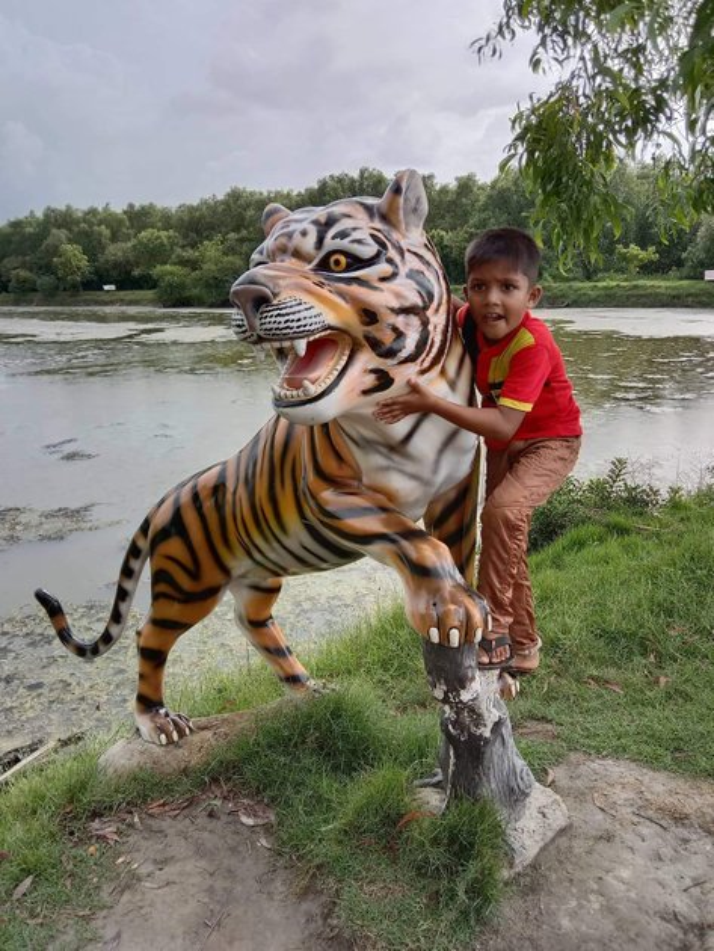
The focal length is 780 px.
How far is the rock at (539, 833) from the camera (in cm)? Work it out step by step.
Edges: (559, 795), (505, 875)
Actual size ≈ 30.0 cm
Size in pixels = sqrt((559 - 505)^2 + (875 - 795)^2) = 97 px
Depth = focal length * actual size / size in pixels = 780 * 30.0 / 97 = 241.2 cm
